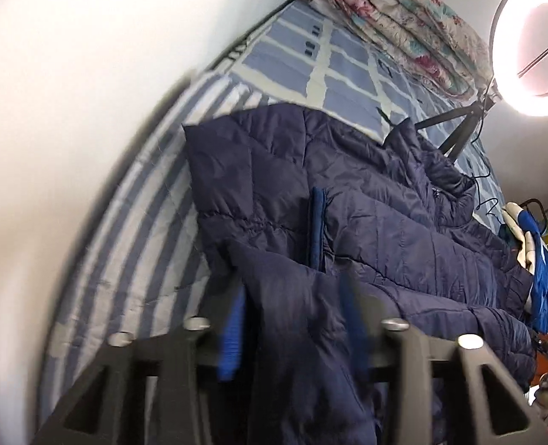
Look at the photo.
Q: Locate the striped bed with one point. If it isn't there, say "None".
A: (135,228)
Q: Along the viewing direction, how far away is the navy quilted puffer jacket located at (377,211)? (in millimeters) A rough figure will do. Tell me briefly. If it isn't there, say "None".
A: 258 mm from the camera.
Q: what depth is pixel (452,208) at
(in millimeters) A rough figure will do. Tell me briefly.
A: Close to 350 mm.
